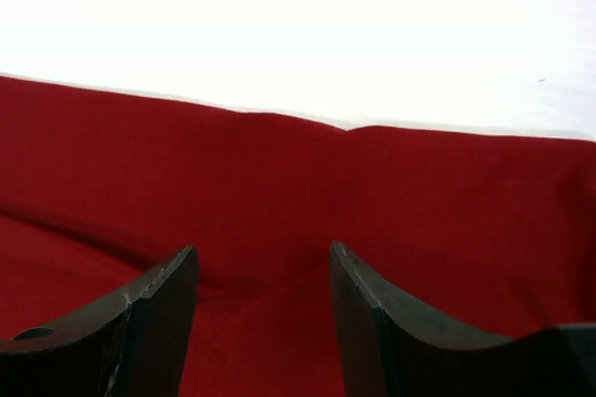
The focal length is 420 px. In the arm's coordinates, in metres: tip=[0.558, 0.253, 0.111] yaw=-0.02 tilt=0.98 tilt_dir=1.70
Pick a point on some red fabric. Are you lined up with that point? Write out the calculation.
Red fabric: pixel (68, 187)
Going straight down, the gripper lands at: (296, 247)
Error right in the picture ~ -0.135 m
Error up in the picture ~ 0.034 m
Picture right, in the arm's axes = (cos(yaw), sin(yaw)) = (cos(-0.02), sin(-0.02)) = (1.000, -0.020)
Picture up, in the arm's axes = (-sin(yaw), cos(yaw)) = (0.020, 1.000)
Move = error right * picture right + error up * picture up = -0.135 * (1.000, -0.020) + 0.034 * (0.020, 1.000) = (-0.134, 0.037) m
Goal = tip + move = (0.558, 0.253) + (-0.134, 0.037) = (0.424, 0.290) m
Length of the move = sqrt((-0.134)**2 + 0.037**2) = 0.139 m
Lined up (within 0.02 m)? 0.139 >= 0.02, so no
